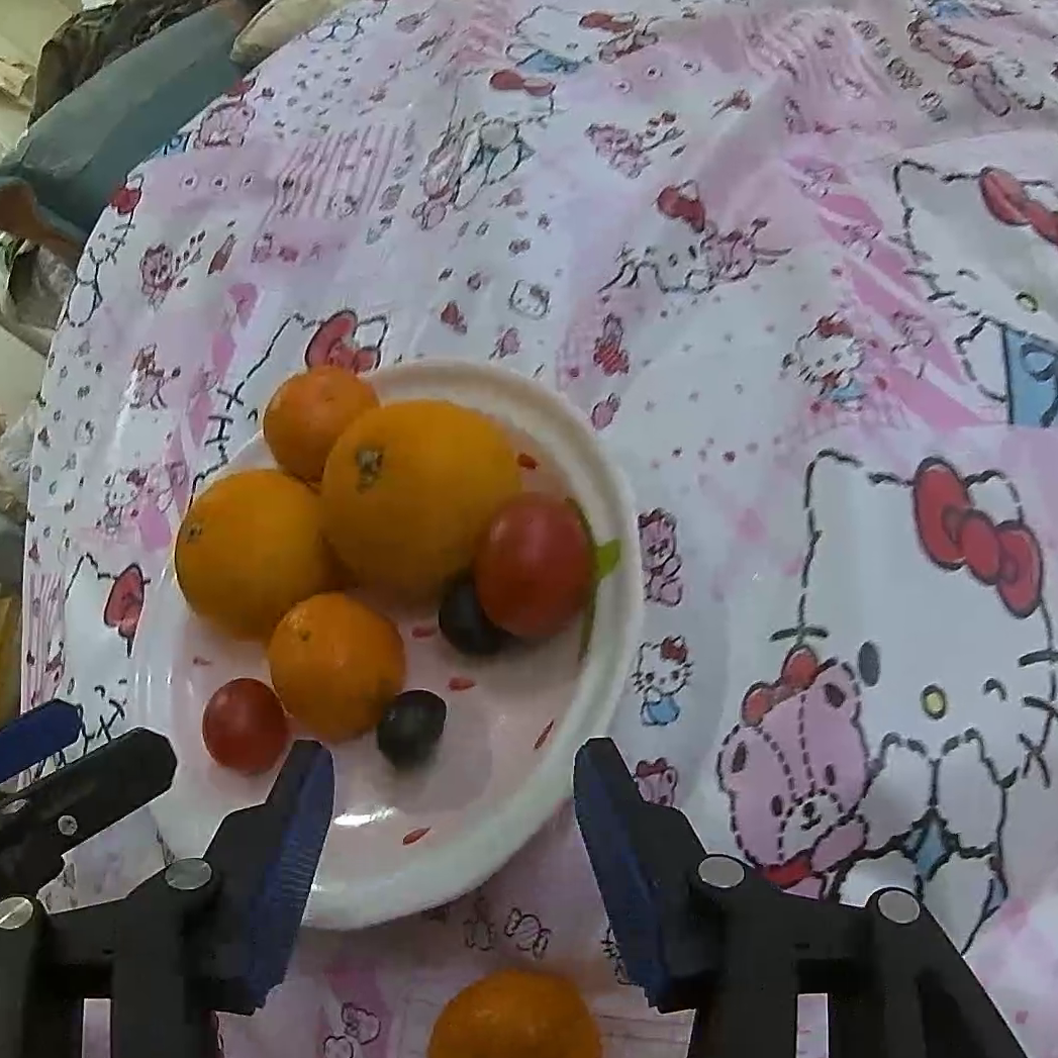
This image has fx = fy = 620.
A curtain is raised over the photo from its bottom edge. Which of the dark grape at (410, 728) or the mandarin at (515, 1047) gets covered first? the mandarin
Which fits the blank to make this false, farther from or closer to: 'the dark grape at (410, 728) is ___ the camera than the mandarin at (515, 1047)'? closer to
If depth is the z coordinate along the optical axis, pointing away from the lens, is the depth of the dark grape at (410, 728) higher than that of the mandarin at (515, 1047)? yes
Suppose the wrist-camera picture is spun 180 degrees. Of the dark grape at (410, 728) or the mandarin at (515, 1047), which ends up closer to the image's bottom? the dark grape
